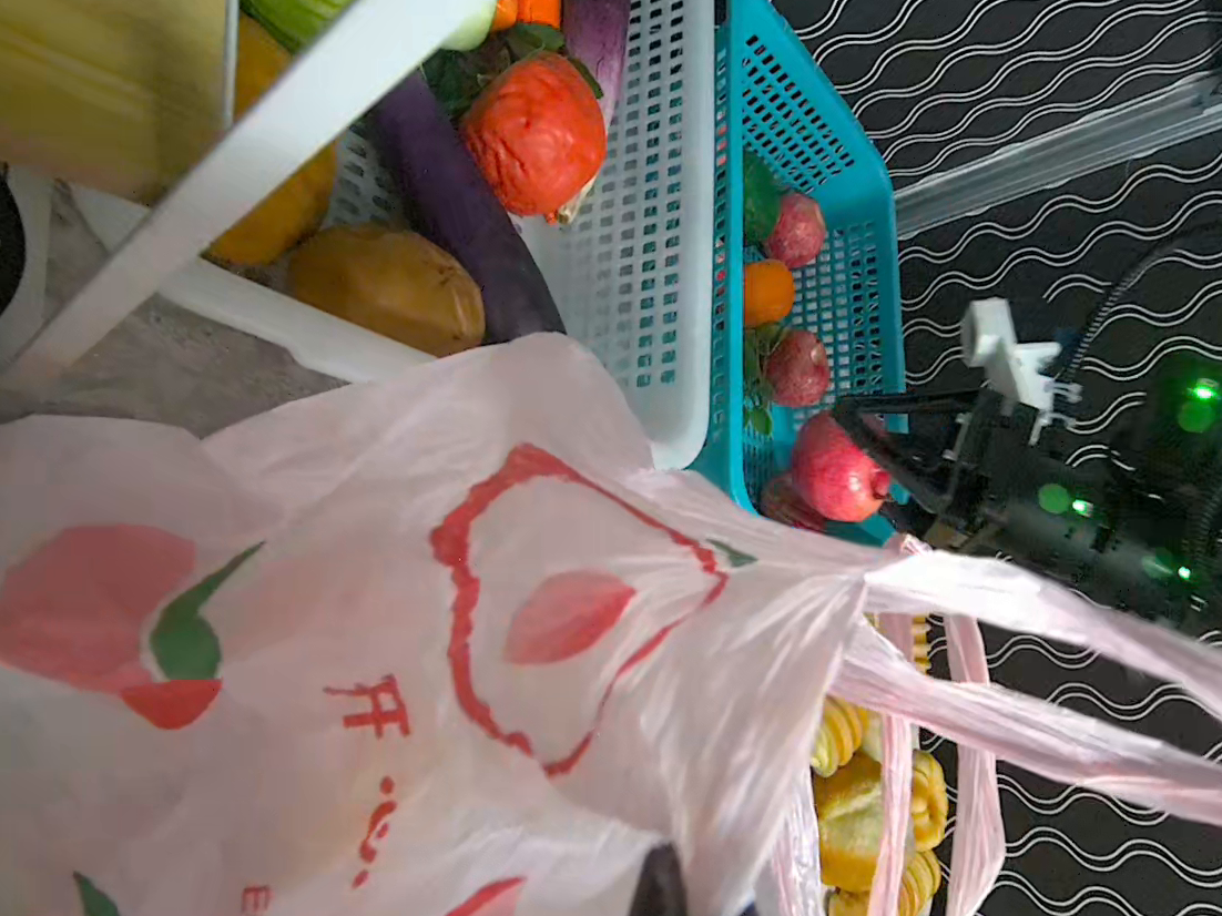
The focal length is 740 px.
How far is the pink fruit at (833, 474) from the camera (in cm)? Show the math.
True size ≈ 7.7 cm
Edge pixels: (797, 437), (871, 513)
Apparent size = √((871 − 797)² + (513 − 437)²) = 106 px
Depth = focal length × true size / apparent size = 740 × 7.7 / 106 = 53.8 cm
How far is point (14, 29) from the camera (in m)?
0.125
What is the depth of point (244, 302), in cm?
20.6
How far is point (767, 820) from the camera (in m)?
0.087
